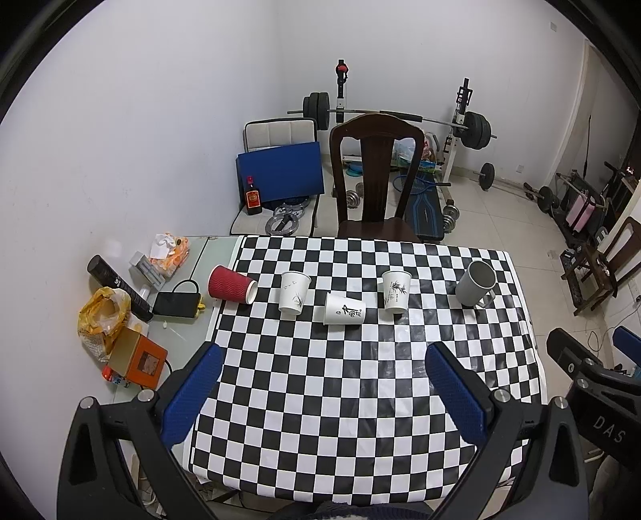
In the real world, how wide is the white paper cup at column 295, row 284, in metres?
It's about 0.058 metres across.
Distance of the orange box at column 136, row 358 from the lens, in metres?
Somewhere near 0.397 metres.
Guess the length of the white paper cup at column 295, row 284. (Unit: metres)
Around 0.096 metres long.
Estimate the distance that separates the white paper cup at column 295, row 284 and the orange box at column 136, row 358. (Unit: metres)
About 0.406 metres.
